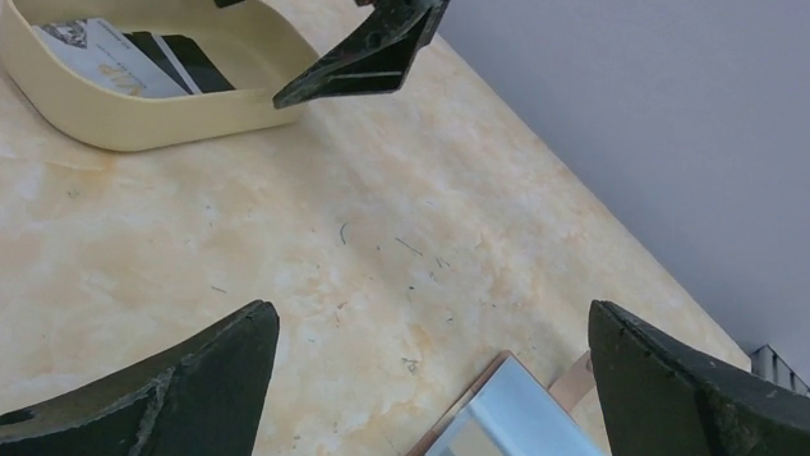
To be centred horizontally in the shot, must the white VIP card move to the right or to the left?
a) right
b) left
Answer:
a
Work out the camera-relative left/right, up/down and forward/back move that takes the white VIP card at (91, 46) to the spot where the oval tan tray at (249, 40) is.
a) 5.6 cm to the right, 4.3 cm up, 10.8 cm forward
b) 5.6 cm to the left, 4.3 cm up, 10.8 cm forward
c) 5.6 cm to the right, 4.3 cm down, 10.8 cm forward
d) 5.6 cm to the left, 4.3 cm down, 10.8 cm forward
Answer:
a
